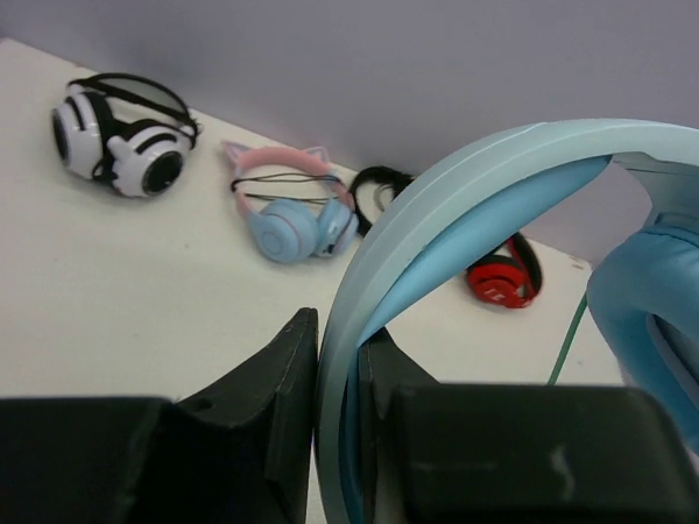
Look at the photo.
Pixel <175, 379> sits fifty centimetres from the camera.
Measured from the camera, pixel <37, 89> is sixty centimetres away.
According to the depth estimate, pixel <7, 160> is fifty-four centimetres from the camera.
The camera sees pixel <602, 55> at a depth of fifty-nine centimetres.
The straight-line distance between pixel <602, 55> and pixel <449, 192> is sixty-three centimetres.
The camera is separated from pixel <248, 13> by fifty-seven centimetres.
